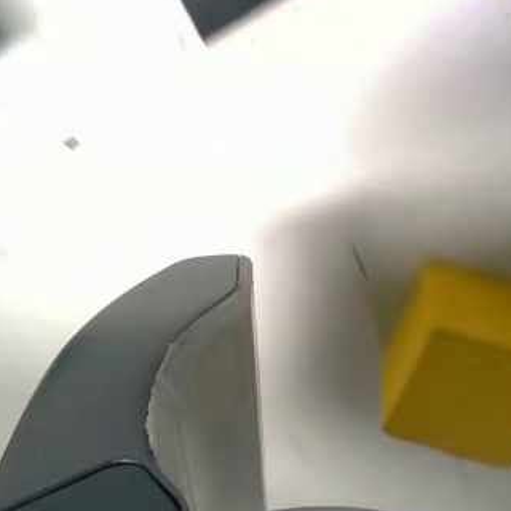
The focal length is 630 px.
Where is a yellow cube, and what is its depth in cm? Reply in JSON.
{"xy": [479, 363], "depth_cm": 16.3}
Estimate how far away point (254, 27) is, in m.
0.166
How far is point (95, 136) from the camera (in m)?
0.190
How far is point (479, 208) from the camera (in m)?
0.181
